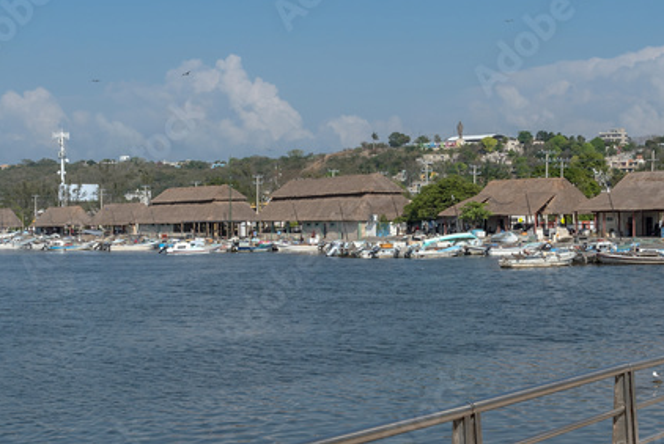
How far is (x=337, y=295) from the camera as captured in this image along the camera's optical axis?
67.3 m

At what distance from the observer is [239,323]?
49.1m

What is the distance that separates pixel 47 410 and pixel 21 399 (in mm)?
2149

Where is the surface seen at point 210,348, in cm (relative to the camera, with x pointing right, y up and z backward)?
(-390, -412, -3913)

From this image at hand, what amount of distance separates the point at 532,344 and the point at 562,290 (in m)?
28.2

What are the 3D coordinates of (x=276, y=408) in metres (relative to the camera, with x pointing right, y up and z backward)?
(-1.16, -3.96, -25.45)

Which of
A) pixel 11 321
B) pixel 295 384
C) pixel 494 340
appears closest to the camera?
pixel 295 384

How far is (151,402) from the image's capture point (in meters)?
27.3

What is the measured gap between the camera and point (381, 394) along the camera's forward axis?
89.4 feet

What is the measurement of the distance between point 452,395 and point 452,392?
2.05 ft

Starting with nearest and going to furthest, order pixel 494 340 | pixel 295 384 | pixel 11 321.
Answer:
pixel 295 384 → pixel 494 340 → pixel 11 321

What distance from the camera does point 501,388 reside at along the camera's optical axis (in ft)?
92.9

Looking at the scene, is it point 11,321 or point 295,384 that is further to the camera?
point 11,321

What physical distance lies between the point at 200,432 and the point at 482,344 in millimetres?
18120

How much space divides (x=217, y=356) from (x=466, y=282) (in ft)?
139

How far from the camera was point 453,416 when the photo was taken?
6.40 m

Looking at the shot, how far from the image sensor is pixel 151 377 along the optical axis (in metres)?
32.2

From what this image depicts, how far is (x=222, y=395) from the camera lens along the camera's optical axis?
2782 centimetres

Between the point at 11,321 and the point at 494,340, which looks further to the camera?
the point at 11,321

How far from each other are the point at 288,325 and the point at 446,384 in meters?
19.4

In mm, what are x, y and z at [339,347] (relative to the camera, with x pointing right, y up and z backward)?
(254, -4085, -38905)

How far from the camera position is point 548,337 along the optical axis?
1604 inches
